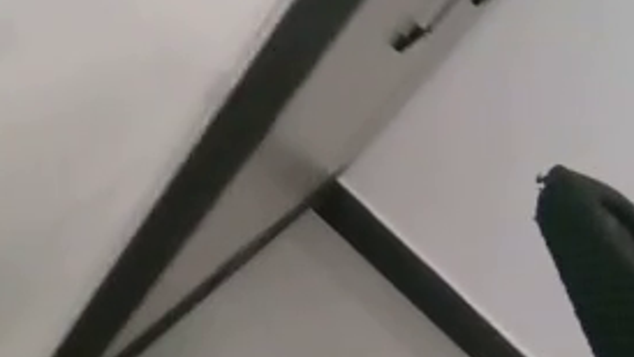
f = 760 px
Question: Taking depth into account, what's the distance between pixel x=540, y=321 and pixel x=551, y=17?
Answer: Measured in 3D, the distance from pixel x=540, y=321 to pixel x=551, y=17 is 1.6 ft.

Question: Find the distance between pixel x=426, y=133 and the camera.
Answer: The distance between the camera and pixel x=426, y=133 comes out to 4.1 ft.

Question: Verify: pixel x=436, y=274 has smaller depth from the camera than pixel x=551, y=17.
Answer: nope

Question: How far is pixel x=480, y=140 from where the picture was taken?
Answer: The distance between the lens and pixel x=480, y=140 is 4.1 ft.

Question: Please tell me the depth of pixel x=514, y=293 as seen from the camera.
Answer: As far as I can tell, pixel x=514, y=293 is 4.3 ft from the camera.

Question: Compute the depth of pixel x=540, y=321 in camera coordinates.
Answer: Pixel x=540, y=321 lies at roughly 4.3 ft from the camera.

